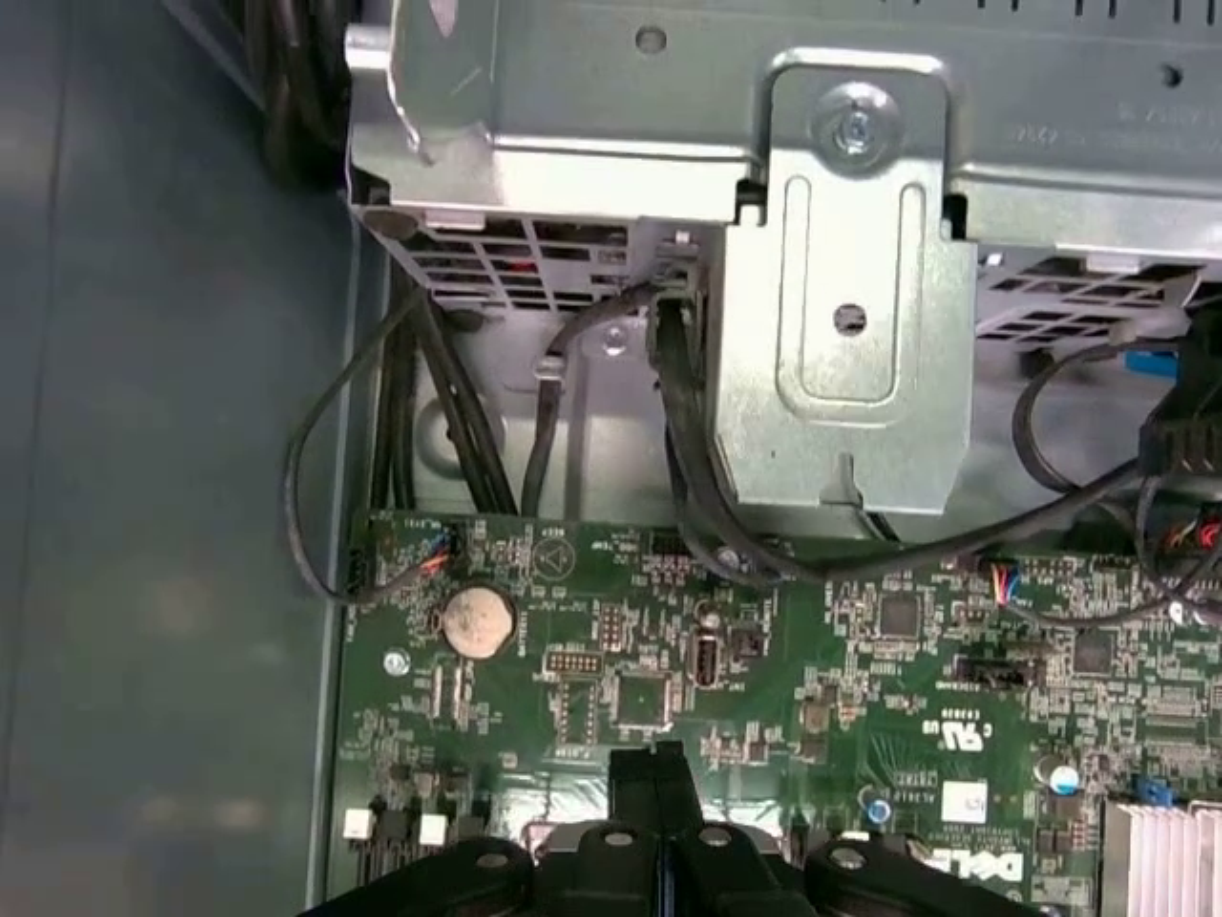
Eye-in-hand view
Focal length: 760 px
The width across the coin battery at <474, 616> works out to 2.1 centimetres.
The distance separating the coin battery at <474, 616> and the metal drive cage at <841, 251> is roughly 13.8 centimetres.
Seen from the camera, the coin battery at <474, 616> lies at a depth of 21.6 centimetres.
